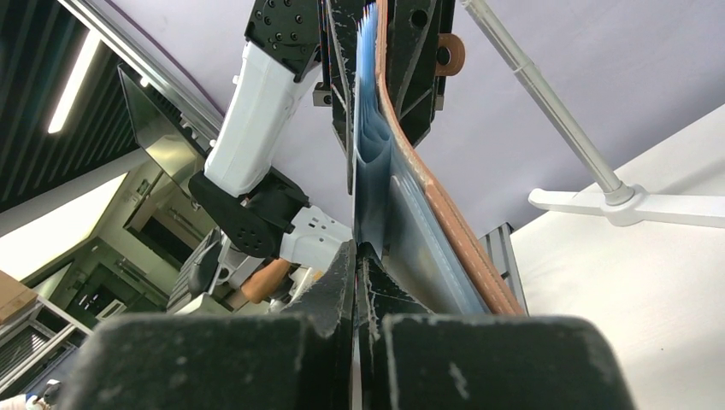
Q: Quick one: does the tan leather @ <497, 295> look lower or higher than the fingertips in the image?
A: Lower.
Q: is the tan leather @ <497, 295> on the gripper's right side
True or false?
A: True.
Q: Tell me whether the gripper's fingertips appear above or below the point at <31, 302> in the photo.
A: Above.
